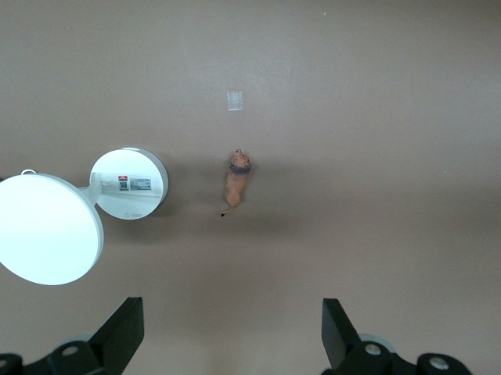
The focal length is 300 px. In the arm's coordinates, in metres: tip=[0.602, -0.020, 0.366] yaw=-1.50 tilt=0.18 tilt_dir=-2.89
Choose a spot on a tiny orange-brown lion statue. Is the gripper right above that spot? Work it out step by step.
Tiny orange-brown lion statue: at (240, 163)
Spot straight below the gripper: (238, 177)
Gap right in the image ≈ 0.004 m
Gap up in the image ≈ 0.024 m
Image right, in the arm's axes = (cos(yaw), sin(yaw)) = (cos(-1.50), sin(-1.50)) = (0.071, -0.997)
Image up, in the arm's axes = (-sin(yaw), cos(yaw)) = (0.997, 0.071)
Move = gap right · image right + gap up · image up = 0.004 · (0.071, -0.997) + 0.024 · (0.997, 0.071) = (0.024, -0.002) m
Target = tip + move = (0.602, -0.020) + (0.024, -0.002) = (0.626, -0.022) m
Distance to move = √(0.024² + (-0.002)²) = 0.024 m
Lined up (within 0.02 m)? 0.024 ≥ 0.02, so no
